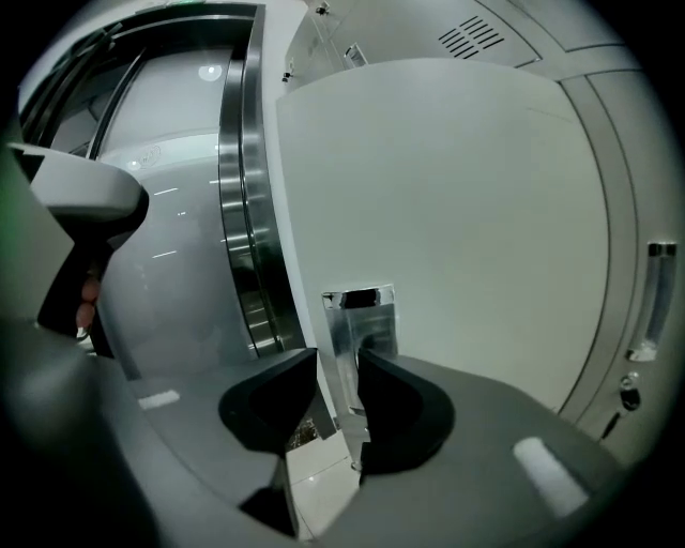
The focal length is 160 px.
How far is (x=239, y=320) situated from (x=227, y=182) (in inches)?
22.82

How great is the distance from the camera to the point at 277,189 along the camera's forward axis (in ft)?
1.518

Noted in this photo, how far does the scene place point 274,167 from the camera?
45.4cm

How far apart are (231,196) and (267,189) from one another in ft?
0.847

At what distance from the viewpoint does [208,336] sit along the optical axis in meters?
0.515

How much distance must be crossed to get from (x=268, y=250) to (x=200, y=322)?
434 millimetres

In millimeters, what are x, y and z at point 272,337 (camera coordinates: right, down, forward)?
(-301, 287, 641)

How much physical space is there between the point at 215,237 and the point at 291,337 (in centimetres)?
49.1

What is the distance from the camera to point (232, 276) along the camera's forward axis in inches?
22.60

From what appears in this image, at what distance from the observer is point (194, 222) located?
491 millimetres

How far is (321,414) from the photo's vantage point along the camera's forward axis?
0.525 metres

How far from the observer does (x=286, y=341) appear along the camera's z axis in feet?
1.550

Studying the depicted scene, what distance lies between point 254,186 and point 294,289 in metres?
0.343

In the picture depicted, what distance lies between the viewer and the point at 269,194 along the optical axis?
44.9 centimetres

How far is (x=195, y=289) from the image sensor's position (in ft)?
1.638

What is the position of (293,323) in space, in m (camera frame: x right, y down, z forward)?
(-0.152, 0.165, 0.487)

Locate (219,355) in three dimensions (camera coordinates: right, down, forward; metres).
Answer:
(-0.506, 0.350, 0.533)

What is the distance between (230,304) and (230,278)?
104mm
